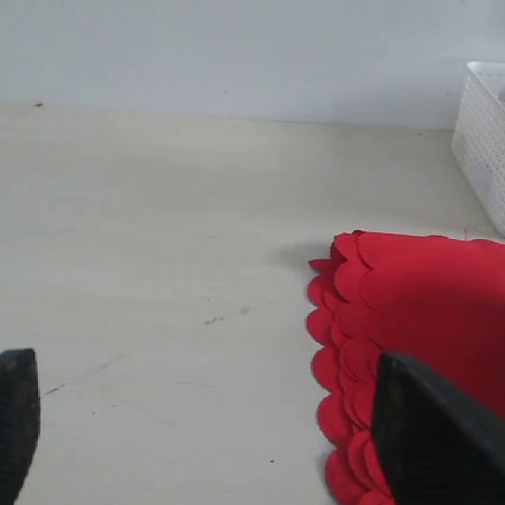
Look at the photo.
If we want the gripper farther from the red cloth at pixel column 437, row 298, do we nudge it right or left?
[A] right
[B] left
Answer:
B
Suppose the gripper extends 500mm forward. Do the fingertips end up beyond the point level with the red cloth at pixel column 437, row 298?
[A] Yes
[B] No
Answer:
A
